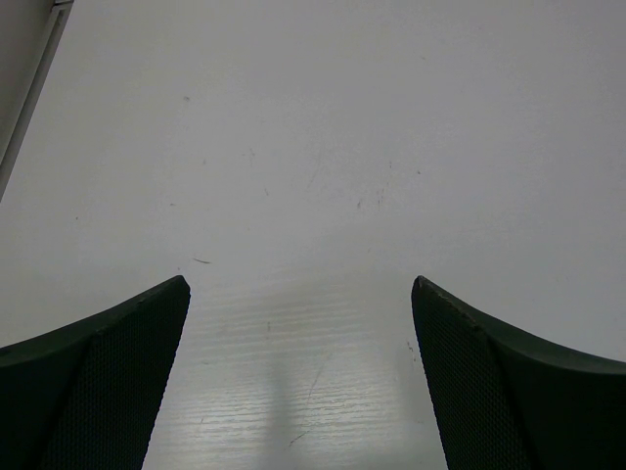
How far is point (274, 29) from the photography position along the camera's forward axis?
0.374 meters

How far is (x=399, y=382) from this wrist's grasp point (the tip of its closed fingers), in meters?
0.098

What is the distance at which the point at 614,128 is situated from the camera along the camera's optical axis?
26.5 centimetres

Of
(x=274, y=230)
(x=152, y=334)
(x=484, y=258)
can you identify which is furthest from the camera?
(x=274, y=230)

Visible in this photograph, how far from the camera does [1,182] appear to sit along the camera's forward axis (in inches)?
12.74

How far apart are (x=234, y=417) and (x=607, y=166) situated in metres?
0.282

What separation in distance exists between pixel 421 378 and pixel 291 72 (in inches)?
10.61

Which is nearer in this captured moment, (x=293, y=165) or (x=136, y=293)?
(x=136, y=293)

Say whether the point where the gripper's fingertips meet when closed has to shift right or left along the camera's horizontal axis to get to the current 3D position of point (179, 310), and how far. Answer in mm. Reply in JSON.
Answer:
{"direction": "left", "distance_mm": 42}

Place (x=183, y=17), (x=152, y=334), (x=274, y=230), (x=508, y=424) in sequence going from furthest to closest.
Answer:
(x=183, y=17) → (x=274, y=230) → (x=152, y=334) → (x=508, y=424)

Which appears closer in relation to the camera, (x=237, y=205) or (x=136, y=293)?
(x=136, y=293)

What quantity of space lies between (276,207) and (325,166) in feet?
0.156

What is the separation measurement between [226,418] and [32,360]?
0.158 metres

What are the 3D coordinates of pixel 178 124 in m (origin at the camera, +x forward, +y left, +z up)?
(0.326, 0.115, 0.097)

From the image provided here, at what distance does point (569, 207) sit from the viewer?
0.793 feet

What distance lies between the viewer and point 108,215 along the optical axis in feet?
0.944

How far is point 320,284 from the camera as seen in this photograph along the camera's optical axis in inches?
9.40

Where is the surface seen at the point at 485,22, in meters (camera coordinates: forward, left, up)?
(0.337, -0.153, 0.192)

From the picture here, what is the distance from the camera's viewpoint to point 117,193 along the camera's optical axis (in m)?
0.297

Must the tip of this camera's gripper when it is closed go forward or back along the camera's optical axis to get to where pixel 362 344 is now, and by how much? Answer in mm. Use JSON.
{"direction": "forward", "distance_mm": 69}

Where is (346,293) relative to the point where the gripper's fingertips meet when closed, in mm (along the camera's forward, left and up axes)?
(84, -27, -16)

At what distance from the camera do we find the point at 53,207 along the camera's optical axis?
0.300 m

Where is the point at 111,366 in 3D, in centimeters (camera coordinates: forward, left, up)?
(9.2, 4.9, -3.1)

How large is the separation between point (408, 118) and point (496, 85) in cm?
7.6

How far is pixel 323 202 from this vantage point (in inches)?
10.55

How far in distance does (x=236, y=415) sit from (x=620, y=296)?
0.223 meters

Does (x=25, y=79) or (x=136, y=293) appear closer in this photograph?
(x=136, y=293)
